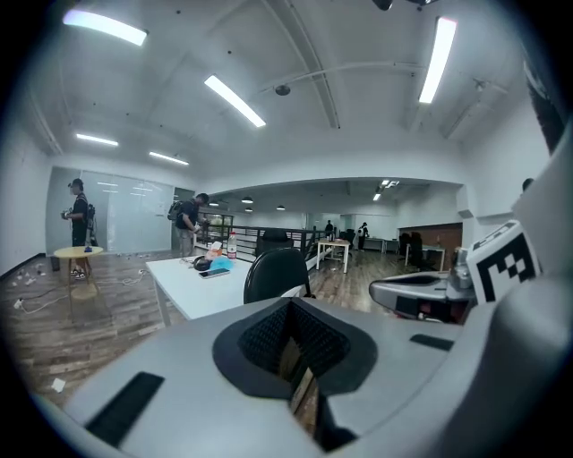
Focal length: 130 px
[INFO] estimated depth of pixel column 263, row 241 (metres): 1.91
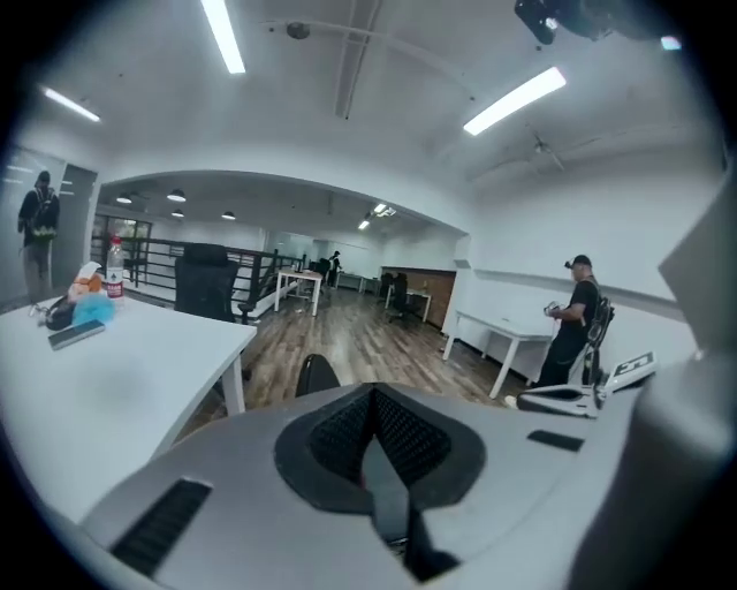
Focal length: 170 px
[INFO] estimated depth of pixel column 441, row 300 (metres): 3.99
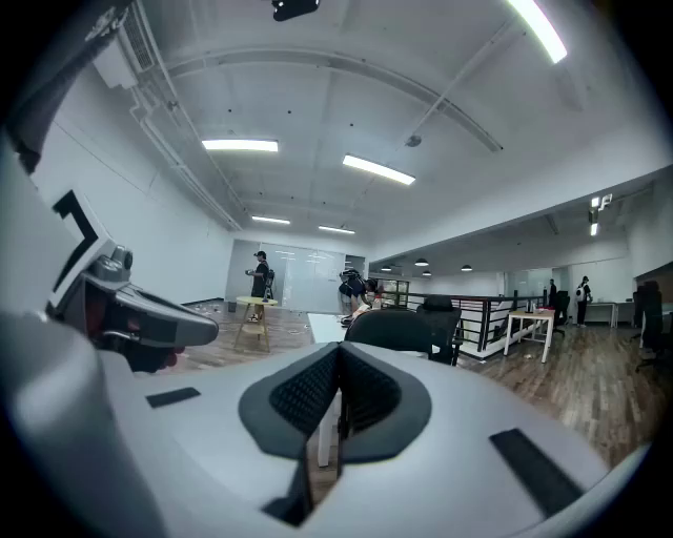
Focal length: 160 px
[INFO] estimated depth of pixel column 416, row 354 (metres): 0.66
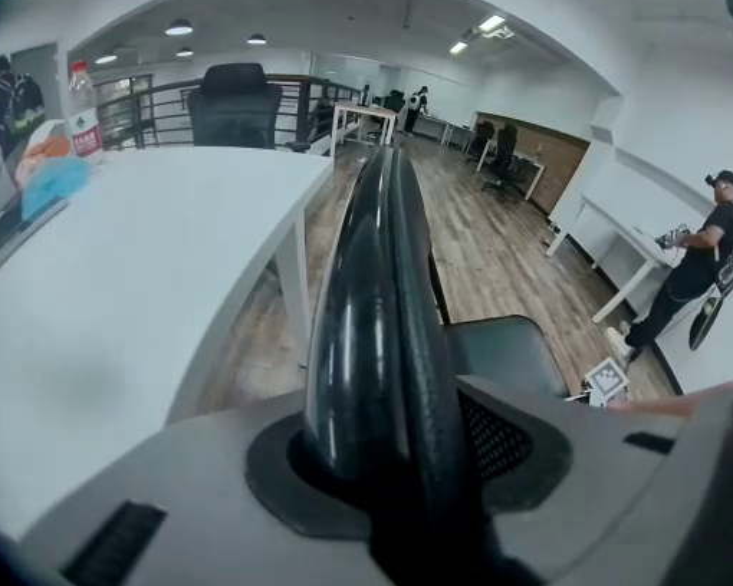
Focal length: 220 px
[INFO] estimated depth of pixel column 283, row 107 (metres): 1.91
